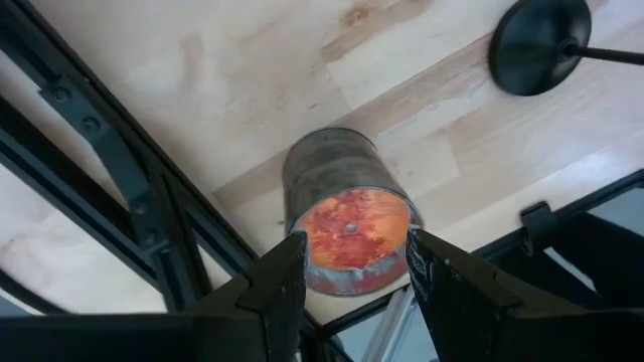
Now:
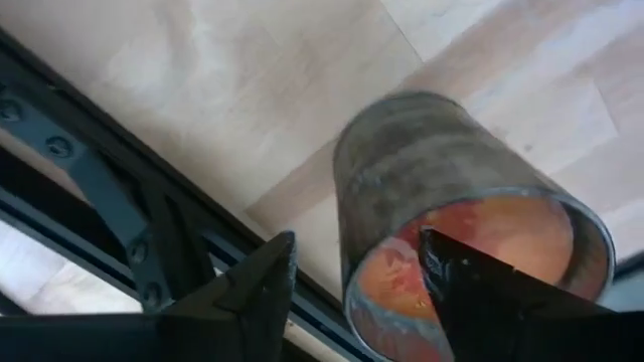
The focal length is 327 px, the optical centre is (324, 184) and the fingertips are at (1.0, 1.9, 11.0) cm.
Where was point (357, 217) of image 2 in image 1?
[300, 196]
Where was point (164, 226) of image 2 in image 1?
[160, 191]
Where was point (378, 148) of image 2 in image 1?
[316, 159]
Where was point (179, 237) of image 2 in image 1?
[169, 201]
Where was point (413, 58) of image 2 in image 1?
[345, 107]
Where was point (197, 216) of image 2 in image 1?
[180, 190]
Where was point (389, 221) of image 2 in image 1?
[317, 198]
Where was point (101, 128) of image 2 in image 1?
[119, 115]
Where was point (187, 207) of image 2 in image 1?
[174, 183]
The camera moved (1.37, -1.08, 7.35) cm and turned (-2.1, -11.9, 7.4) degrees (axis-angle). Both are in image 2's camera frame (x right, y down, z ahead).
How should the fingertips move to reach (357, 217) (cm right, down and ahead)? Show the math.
In image 1: (300, 196)
Lens distortion: small
With the camera's turn undone = (300, 196) rotated by (2.1, 11.9, -7.4) degrees = (369, 183)
Shift in y = 183 − 217 = -34 px
Pixels from centre = 183 − 184 = -1 px
Depth = (focal length × move down − pixels from centre × move ahead) / shift = (327 × (-1.08) − (-1) × 7.35) / (-34) = (-353.16 − (-7.35)) / (-34) = -345.81 / (-34) = 10.2 cm
Right of the camera = (x − centre x) × depth / focal length = (357 − 324) × 10.2 / 327 = 1.0 cm
Down from the camera = (y − centre y) × depth / focal length = (217 − 184) × 10.2 / 327 = 1.0 cm
From the fingertips = (right, down, depth) − fingertips = (1.0, 1.0, 10.2) − (1.0, 1.9, 11.0) = (0.0, -0.9, -0.8) cm
Is that point where the fingertips would close? maybe
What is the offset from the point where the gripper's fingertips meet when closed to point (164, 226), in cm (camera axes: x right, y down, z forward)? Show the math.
In image 1: (160, 191)
Lens distortion: small
With the camera's turn undone = (160, 191) rotated by (2.1, 11.9, -7.4) degrees = (239, 194)
Shift in x = 239 − 164 = 75 px
Pixels from centre = 239 − 324 = -85 px
Depth = (focal length × move right − pixels from centre × move ahead) / shift = (327 × 1.37 − (-85) × 7.35) / 75 = (447.99 − (-624.75)) / 75 = 1072.74 / 75 = 14.3 cm
Right of the camera = (x − centre x) × depth / focal length = (164 − 324) × 14.3 / 327 = -7.0 cm
Down from the camera = (y − centre y) × depth / focal length = (226 − 184) × 14.3 / 327 = 1.8 cm
From the fingertips = (right, down, depth) − fingertips = (-7.0, 1.8, 14.3) − (1.0, 1.9, 11.0) = (-8.0, -0.1, 3.3) cm
Is that point where the fingertips would close? no
